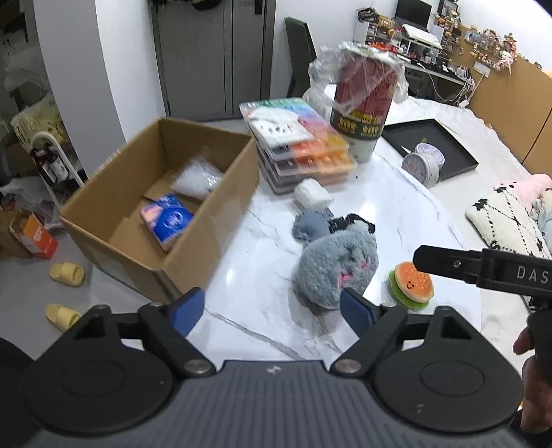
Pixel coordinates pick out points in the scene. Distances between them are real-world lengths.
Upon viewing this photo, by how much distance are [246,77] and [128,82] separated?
100.3 centimetres

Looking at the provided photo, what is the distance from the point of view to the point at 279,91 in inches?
68.97

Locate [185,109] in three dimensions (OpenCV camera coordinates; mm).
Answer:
(-666, -918, 1715)

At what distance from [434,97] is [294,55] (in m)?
1.303

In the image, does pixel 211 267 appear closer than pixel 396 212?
Yes

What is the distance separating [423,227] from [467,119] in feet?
5.593

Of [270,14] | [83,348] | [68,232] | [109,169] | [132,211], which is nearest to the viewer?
[83,348]

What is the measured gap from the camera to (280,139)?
1.167 feet

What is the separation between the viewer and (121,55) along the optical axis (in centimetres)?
72.4

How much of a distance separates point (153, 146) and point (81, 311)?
1001 millimetres

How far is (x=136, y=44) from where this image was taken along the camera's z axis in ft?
2.893

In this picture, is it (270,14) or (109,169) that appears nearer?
(109,169)

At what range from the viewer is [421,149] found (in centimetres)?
85.1

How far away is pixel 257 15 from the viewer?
123.6 cm

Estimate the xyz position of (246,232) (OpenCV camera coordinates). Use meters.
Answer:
(-0.035, 0.003, 0.335)

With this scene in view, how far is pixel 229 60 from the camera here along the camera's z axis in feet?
4.841

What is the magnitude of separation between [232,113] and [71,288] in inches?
64.30

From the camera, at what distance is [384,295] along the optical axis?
0.287 meters

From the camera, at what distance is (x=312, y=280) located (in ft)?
0.785

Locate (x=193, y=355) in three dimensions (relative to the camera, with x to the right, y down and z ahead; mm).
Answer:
(-23, 36, 64)

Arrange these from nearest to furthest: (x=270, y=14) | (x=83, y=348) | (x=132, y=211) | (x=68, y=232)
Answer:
(x=83, y=348) < (x=68, y=232) < (x=132, y=211) < (x=270, y=14)

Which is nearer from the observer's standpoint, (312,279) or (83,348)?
(83,348)

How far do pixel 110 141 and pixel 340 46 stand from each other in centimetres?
92.3
